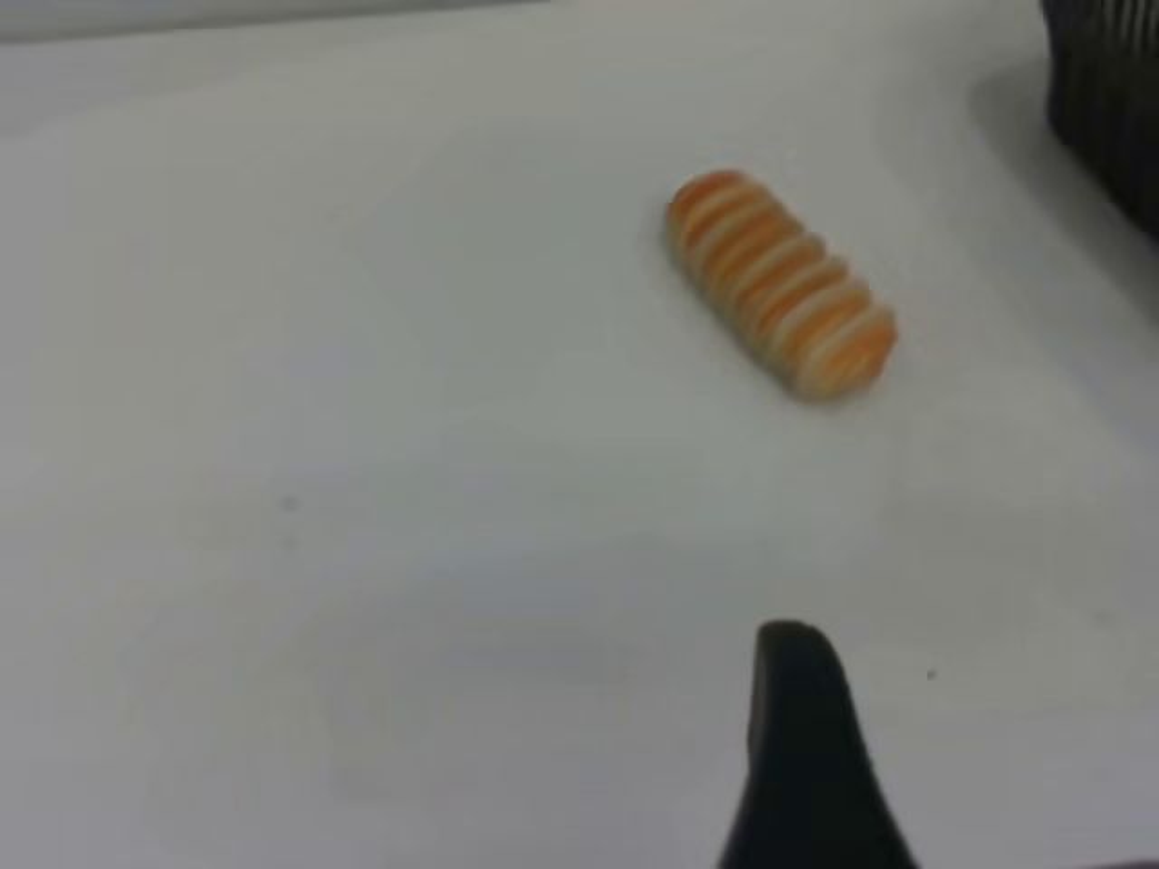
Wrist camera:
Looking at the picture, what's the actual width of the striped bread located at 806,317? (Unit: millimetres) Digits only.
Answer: 59
